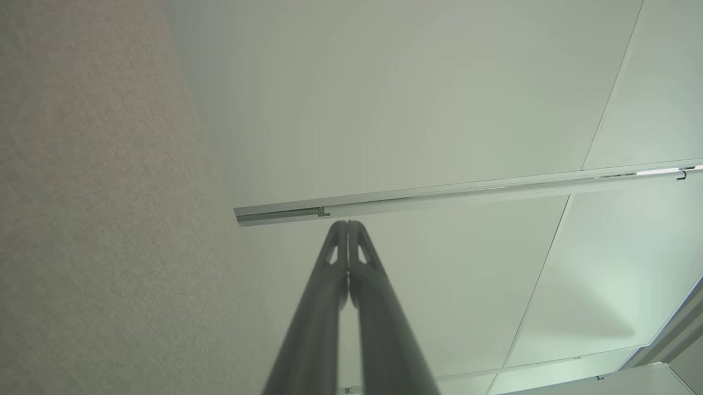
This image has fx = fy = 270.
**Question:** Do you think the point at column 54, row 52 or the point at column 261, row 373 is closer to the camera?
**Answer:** The point at column 54, row 52.

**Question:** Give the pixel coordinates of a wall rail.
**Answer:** column 439, row 195

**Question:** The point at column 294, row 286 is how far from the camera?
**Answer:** About 92.6 centimeters.

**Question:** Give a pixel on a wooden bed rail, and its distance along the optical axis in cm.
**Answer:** I can't tell, because I don't see any wooden bed rail.

